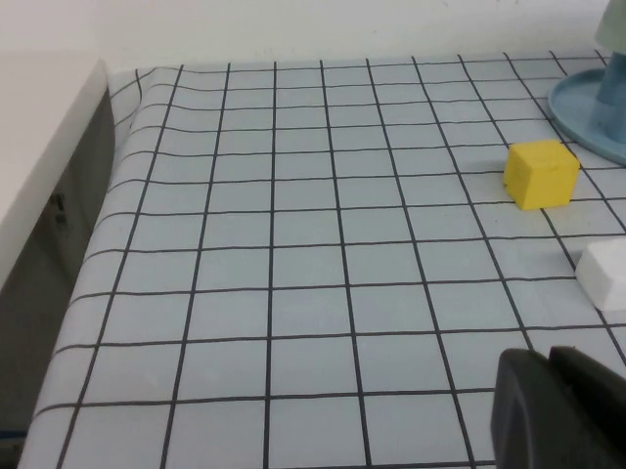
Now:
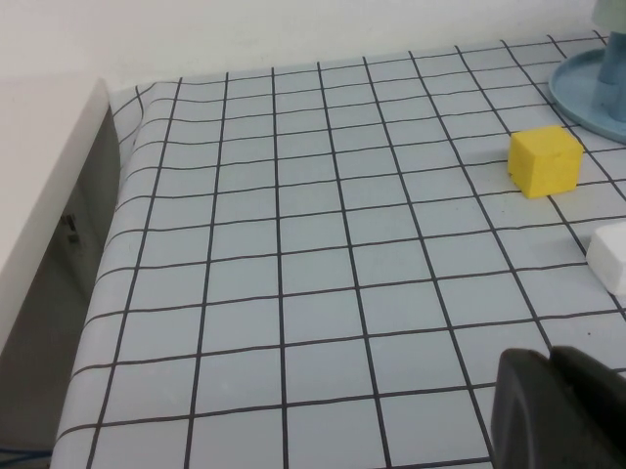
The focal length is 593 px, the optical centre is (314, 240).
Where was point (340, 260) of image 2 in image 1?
[332, 257]
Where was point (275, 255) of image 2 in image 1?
[267, 248]
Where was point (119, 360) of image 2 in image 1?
[103, 341]
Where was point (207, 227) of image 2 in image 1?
[201, 215]
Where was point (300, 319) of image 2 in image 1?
[289, 313]
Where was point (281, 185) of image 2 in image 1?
[277, 179]
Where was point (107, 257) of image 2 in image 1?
[96, 238]
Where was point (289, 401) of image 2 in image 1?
[272, 393]
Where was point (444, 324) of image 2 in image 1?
[432, 328]
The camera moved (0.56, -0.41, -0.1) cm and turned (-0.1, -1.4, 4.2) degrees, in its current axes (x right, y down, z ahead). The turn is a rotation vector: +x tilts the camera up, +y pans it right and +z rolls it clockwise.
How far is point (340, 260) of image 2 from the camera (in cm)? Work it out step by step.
In image 1: (332, 257)
Lens distortion: small
Without the rotation = (332, 257) rotated by (0.1, 1.4, -4.2) degrees = (348, 254)
Disparity in x = 348 − 340 = 8 px, too small to triangulate
Estimated depth ≈ 43.0 cm
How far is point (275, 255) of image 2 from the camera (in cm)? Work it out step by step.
In image 1: (267, 248)
Lens distortion: small
Without the rotation = (267, 248) rotated by (0.1, 1.4, -4.2) degrees = (282, 250)
Disparity in x = 282 − 275 = 7 px, too small to triangulate
Estimated depth ≈ 44.0 cm
